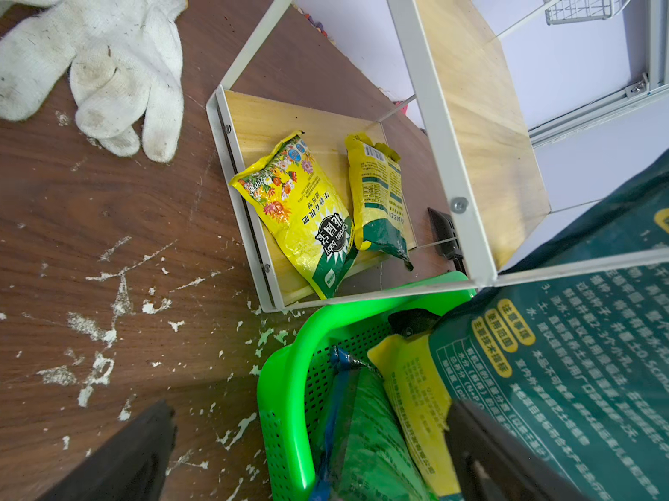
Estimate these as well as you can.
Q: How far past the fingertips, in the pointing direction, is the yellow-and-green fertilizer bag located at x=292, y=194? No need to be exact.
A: 0.19m
